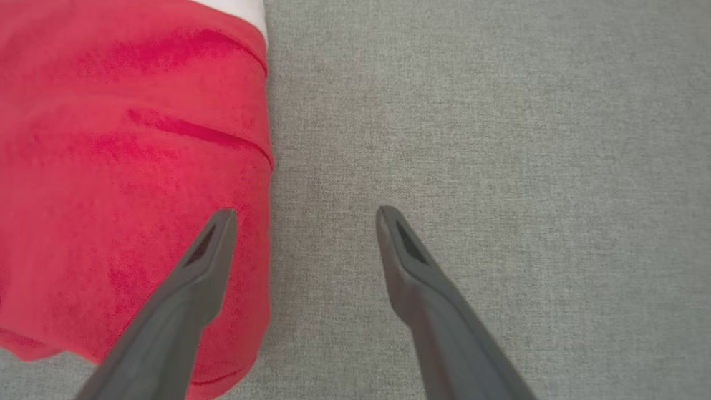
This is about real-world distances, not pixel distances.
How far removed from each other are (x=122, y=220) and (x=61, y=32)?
0.094m

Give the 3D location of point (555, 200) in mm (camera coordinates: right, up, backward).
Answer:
(94, 0, -173)

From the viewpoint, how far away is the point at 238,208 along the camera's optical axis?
13.2 cm

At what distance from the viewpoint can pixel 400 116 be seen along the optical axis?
0.588ft

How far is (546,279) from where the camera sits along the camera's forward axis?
6.51 inches

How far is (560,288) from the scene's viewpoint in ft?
0.541

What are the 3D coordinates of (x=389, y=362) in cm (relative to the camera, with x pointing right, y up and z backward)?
(1.5, -7.2, -15.5)

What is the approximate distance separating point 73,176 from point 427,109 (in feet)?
0.521

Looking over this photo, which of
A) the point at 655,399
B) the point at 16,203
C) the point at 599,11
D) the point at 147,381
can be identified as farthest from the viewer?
the point at 599,11

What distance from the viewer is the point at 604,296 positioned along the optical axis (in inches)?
6.51

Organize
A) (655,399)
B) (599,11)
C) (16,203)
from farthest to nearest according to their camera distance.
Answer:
(599,11) > (655,399) > (16,203)

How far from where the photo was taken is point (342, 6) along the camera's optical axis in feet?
0.643

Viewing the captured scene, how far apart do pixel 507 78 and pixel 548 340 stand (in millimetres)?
128

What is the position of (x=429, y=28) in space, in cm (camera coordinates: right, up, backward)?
(3.9, 9.2, -19.3)

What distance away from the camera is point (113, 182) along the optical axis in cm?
12.4

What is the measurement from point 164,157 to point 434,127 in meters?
0.125

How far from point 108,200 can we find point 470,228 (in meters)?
0.153

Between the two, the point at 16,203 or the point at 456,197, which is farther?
the point at 456,197

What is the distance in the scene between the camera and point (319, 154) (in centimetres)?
17.2

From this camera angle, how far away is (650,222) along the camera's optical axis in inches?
6.84

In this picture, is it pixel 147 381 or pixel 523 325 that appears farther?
pixel 523 325

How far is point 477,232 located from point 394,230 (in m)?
0.081

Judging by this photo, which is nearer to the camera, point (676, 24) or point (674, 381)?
point (674, 381)
